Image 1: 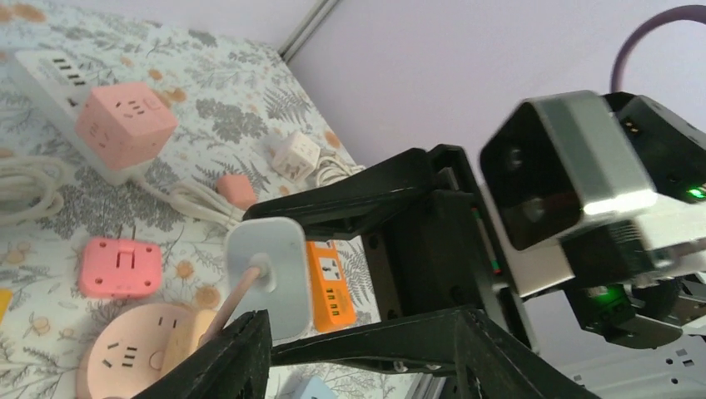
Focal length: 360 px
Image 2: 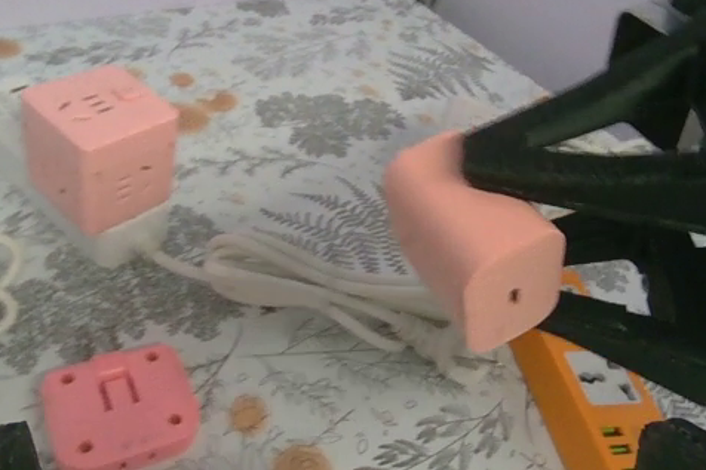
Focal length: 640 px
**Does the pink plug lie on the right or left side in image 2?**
Right

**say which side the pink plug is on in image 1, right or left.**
Left

